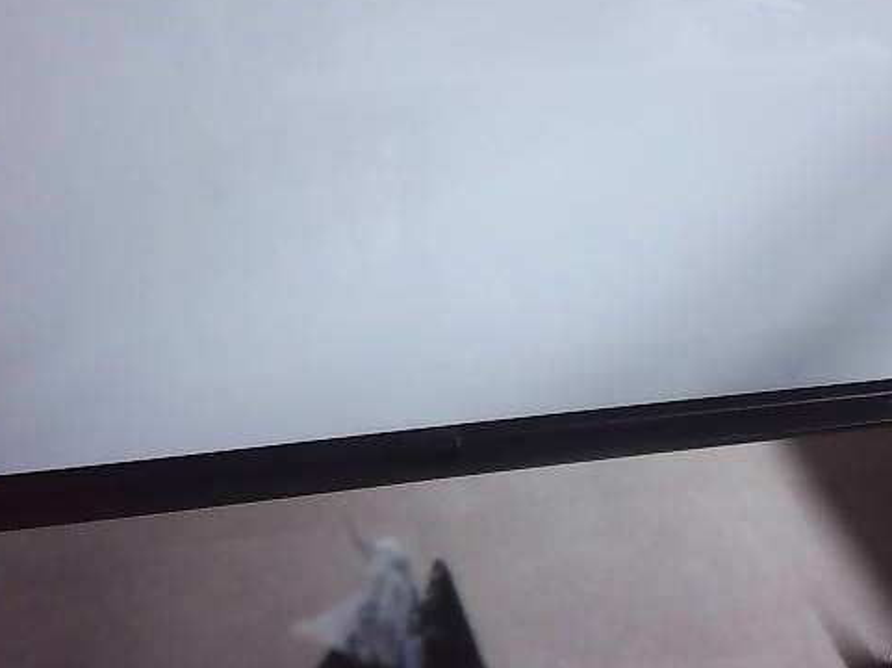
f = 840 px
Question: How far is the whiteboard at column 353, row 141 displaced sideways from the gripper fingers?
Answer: 59 millimetres to the left

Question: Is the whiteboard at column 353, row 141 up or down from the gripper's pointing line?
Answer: Down

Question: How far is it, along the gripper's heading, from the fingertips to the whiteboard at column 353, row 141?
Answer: Around 299 millimetres

